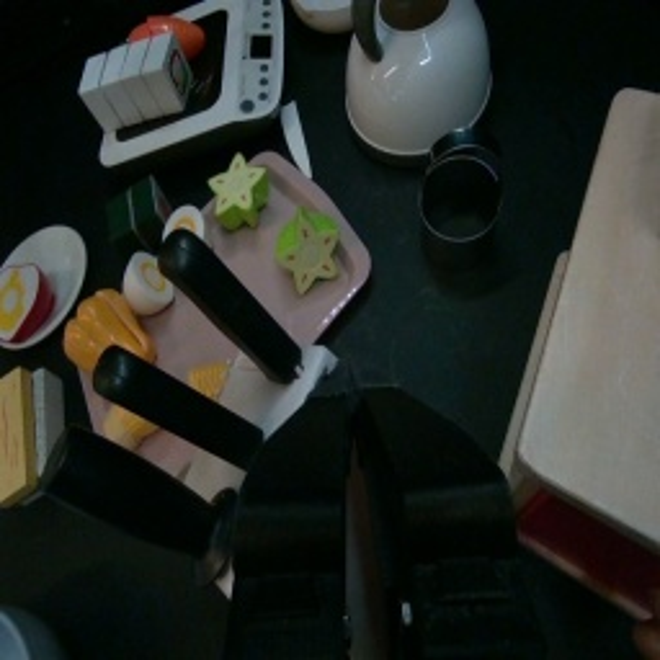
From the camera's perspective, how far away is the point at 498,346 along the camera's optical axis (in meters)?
0.258

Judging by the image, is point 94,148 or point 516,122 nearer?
point 516,122

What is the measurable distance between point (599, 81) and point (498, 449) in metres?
0.250

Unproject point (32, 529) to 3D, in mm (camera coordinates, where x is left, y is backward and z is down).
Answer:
(214, -288, 107)

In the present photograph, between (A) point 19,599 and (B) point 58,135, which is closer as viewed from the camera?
(A) point 19,599

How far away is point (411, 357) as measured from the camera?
0.270 metres

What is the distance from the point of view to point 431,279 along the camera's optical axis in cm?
28.9

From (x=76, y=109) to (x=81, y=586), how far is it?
441 millimetres

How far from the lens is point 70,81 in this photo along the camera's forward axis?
536 mm

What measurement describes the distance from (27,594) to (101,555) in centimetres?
5.6

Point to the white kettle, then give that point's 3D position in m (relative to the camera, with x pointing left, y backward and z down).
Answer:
(413, 65), at (-0.060, -0.288, -0.143)

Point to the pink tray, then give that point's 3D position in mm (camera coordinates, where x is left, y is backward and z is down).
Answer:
(331, 305), at (-1, -295, -14)

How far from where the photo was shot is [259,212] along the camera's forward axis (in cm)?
34.6

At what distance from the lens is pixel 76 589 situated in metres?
0.263

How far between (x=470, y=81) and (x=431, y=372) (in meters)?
0.168

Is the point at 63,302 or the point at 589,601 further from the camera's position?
the point at 63,302

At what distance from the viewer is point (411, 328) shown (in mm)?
278

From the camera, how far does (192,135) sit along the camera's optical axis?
0.363 m

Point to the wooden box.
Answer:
[607,310]

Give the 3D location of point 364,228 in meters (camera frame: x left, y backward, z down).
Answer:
(-0.028, -0.321, -0.061)
